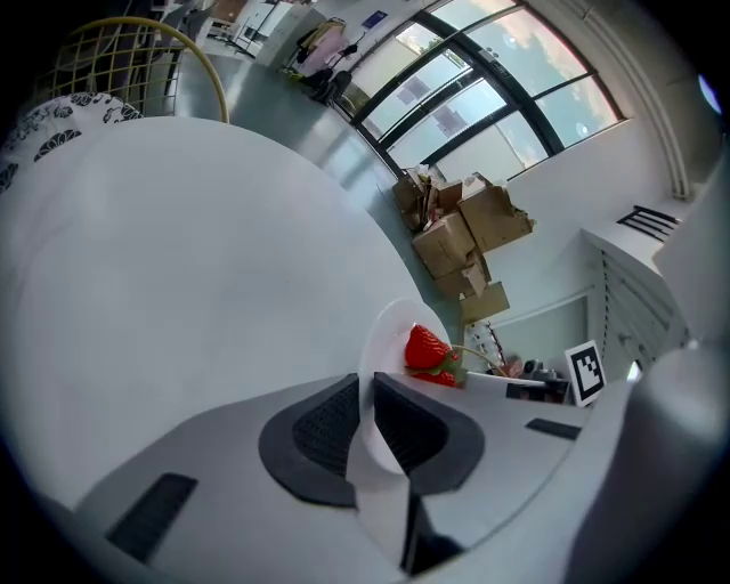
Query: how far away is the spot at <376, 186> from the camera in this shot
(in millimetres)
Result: Approx. 2062 mm
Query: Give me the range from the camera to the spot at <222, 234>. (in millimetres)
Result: Approx. 92 mm
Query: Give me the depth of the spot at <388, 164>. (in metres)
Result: Approx. 2.70 m
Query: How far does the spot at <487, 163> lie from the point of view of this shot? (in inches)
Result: Approx. 81 in
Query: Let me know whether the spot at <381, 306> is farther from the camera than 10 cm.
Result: Yes
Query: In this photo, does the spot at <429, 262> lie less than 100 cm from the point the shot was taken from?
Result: No
